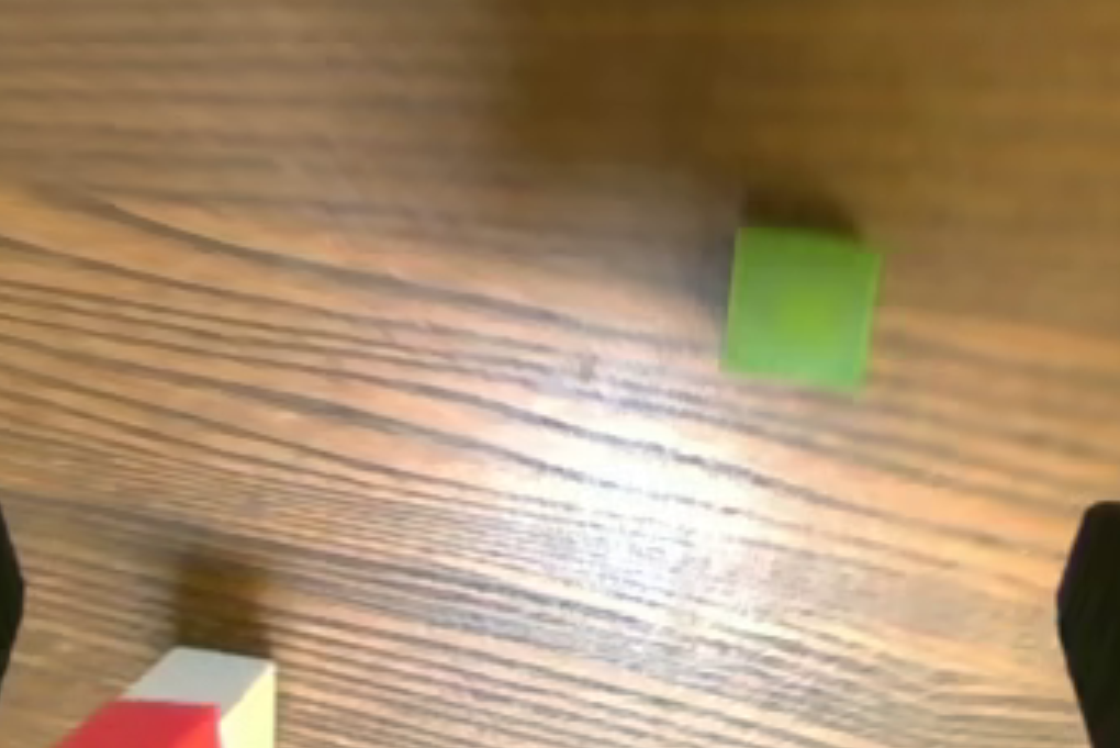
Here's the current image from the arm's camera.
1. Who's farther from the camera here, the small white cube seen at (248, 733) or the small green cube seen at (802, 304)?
small white cube
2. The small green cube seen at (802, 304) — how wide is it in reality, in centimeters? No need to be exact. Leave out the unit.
3
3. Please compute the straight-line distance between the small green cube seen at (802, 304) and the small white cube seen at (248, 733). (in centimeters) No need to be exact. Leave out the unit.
15
